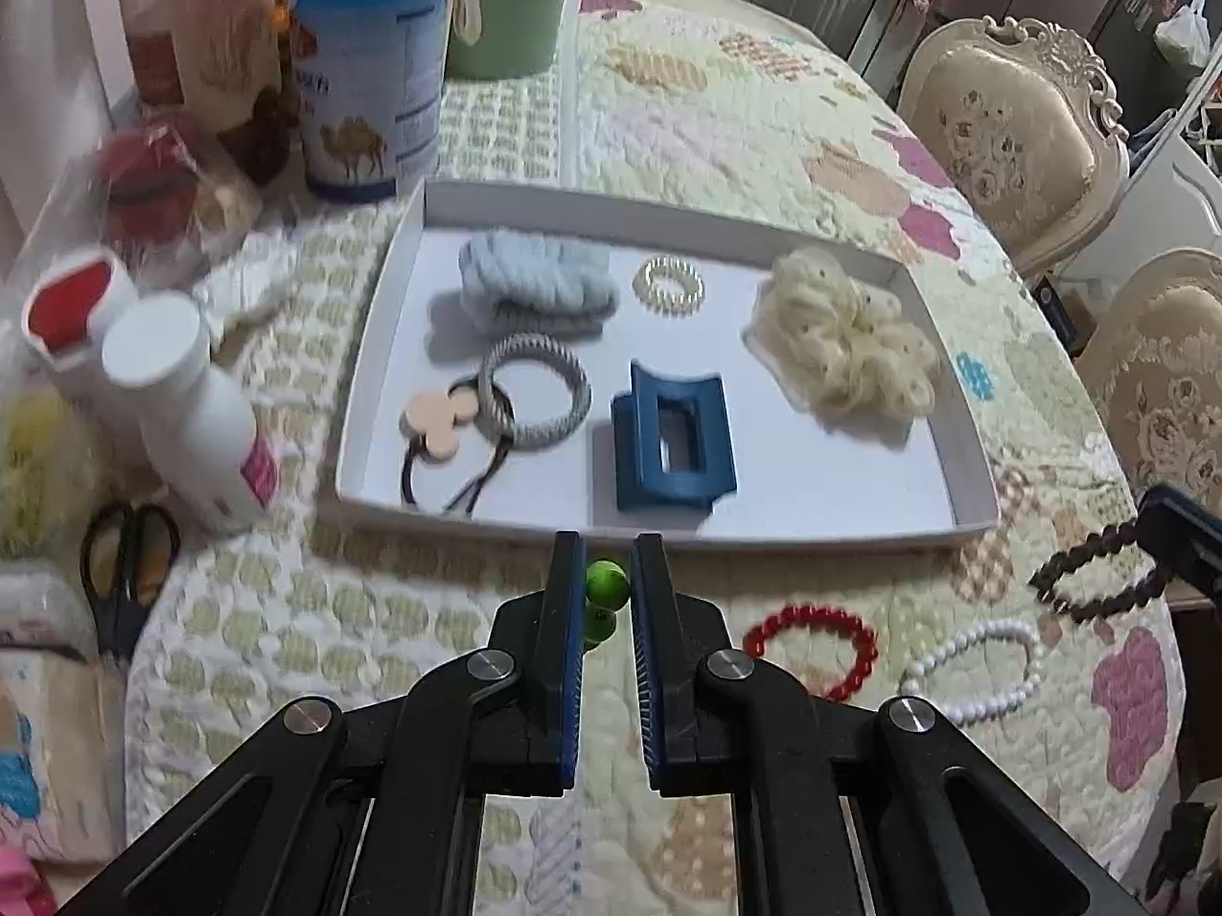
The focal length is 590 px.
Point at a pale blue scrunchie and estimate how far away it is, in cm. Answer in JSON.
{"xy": [522, 281], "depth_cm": 27.8}
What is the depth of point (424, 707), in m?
0.071
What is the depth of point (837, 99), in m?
0.612
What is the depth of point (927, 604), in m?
0.275
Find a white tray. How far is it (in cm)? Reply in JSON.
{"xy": [810, 484], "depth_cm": 29.8}
